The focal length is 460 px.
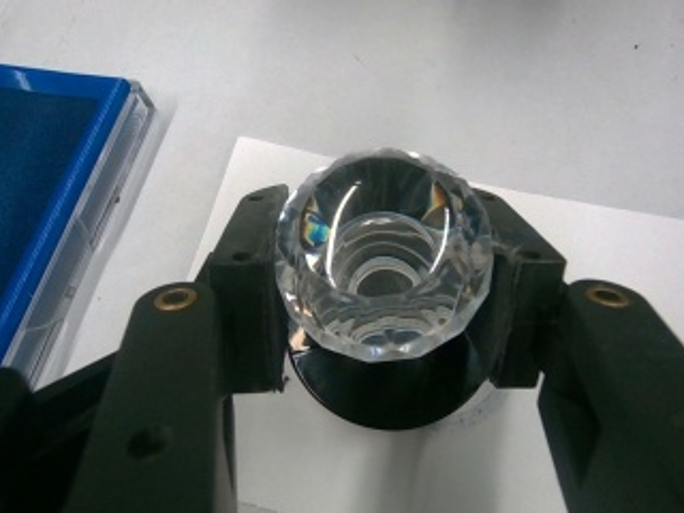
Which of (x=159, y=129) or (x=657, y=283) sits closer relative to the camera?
(x=657, y=283)

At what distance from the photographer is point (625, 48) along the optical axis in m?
0.154

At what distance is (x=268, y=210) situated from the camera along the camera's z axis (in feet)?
0.335

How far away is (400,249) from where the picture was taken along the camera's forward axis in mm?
98

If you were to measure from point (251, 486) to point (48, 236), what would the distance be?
0.090m

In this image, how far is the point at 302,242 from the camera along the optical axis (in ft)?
0.305

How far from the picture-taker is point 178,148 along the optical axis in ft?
0.513

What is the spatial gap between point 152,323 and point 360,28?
0.456 ft

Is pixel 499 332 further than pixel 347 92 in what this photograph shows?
No

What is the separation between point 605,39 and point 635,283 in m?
0.087

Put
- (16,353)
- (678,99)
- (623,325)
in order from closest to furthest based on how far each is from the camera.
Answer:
(623,325) < (16,353) < (678,99)

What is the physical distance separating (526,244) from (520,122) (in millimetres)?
75

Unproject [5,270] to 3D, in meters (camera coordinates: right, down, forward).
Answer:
(-0.095, 0.004, 0.130)

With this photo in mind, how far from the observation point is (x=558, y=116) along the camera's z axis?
14.6 cm

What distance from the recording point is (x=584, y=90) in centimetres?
14.9

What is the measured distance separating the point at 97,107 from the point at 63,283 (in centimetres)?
5.8

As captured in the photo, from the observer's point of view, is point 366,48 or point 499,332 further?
point 366,48

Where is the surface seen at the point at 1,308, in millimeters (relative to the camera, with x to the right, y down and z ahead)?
(-92, 14, 124)

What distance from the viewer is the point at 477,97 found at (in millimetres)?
152

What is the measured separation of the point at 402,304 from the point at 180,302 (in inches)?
1.58

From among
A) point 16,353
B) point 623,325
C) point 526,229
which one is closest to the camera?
point 623,325

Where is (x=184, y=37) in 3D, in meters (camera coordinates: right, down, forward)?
(-0.060, -0.084, 0.175)

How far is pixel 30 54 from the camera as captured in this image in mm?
180
